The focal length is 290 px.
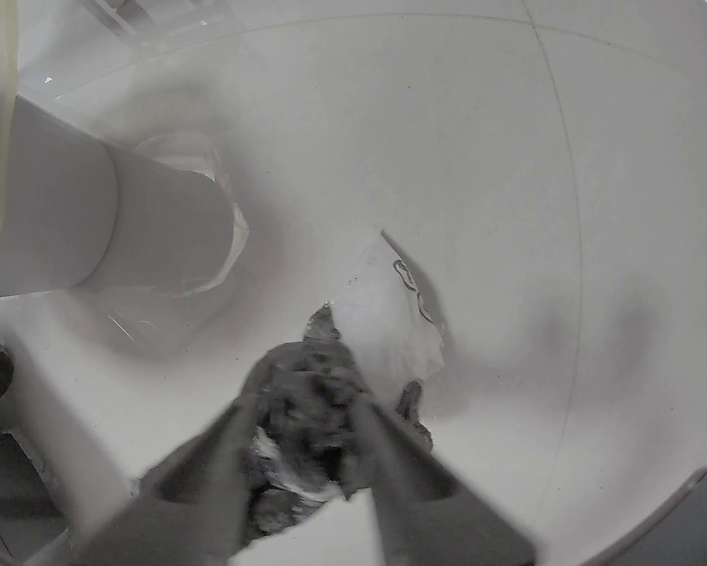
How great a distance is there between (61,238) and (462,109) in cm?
36.7

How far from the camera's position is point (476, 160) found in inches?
8.85

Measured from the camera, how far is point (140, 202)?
0.753 ft

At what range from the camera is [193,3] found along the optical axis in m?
0.21

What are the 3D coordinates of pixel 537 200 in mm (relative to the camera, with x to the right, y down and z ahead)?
(159, -65, 227)

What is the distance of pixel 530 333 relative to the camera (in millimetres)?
236

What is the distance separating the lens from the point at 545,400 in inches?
9.51

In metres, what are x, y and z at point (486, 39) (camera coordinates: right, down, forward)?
(0.138, -0.223, 0.215)

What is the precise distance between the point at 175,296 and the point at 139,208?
9.7 centimetres

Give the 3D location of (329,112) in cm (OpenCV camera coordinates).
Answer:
(-1.7, -14.4, 22.2)

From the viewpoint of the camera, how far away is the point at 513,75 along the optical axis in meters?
0.22

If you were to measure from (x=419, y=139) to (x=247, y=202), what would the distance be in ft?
0.50

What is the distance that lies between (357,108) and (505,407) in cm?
28.7

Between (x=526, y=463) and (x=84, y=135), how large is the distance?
550 millimetres

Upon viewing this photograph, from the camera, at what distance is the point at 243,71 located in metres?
0.22

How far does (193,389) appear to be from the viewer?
24.2 centimetres

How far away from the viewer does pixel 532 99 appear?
21.9 centimetres

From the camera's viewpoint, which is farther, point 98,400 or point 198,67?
point 98,400

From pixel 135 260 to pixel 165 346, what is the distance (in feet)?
0.30
